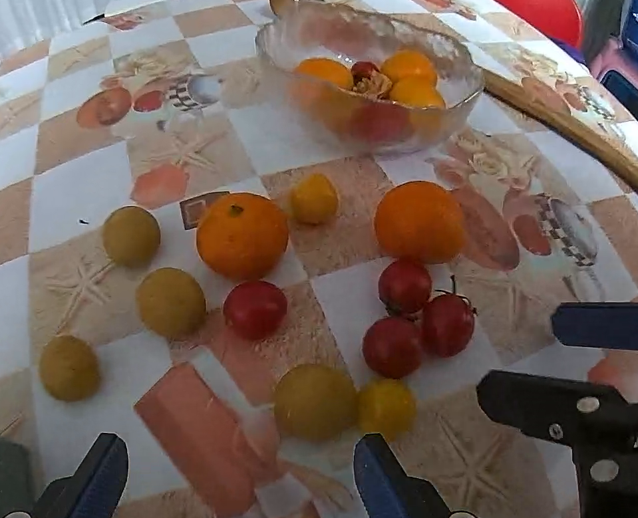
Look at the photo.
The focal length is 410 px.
> Find which of pixel x=3, y=50 and pixel x=55, y=298 lies farther from the camera.
A. pixel x=55, y=298
B. pixel x=3, y=50
B
> Measure the straight-line distance from pixel x=452, y=145 to pixel x=444, y=74.
A. 49 millimeters
B. 147 millimeters
C. 254 millimeters
D. 85 millimeters
A
> Okay, pixel x=278, y=258 versus pixel x=142, y=81: which one's closer to the camera?
A. pixel x=278, y=258
B. pixel x=142, y=81
A
> From this vantage point, how far off is pixel x=444, y=74?
A. 238 millimeters
B. 504 millimeters
C. 1067 millimeters
D. 2260 millimeters
A
> Estimate depth: pixel x=452, y=145.
A. 238 millimeters
B. 442 millimeters
C. 69 millimeters
D. 128 millimeters
A
